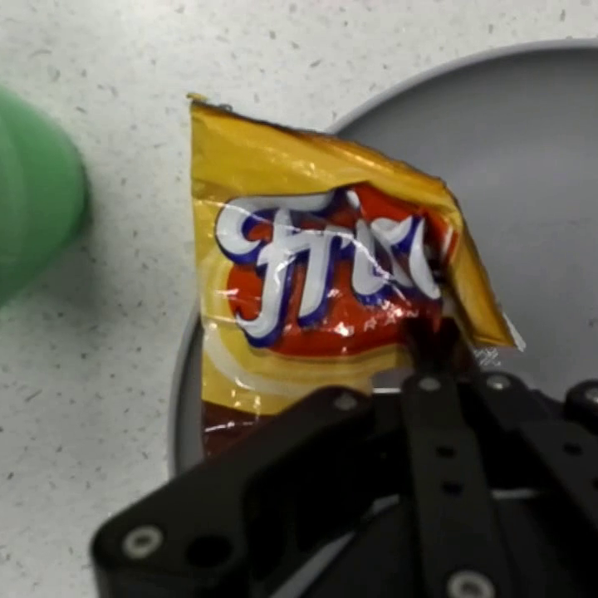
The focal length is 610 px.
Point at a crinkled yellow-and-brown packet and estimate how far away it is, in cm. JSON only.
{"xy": [334, 242], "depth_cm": 14.9}
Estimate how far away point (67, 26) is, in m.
0.186
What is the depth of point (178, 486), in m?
0.095
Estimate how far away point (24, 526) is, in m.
0.216
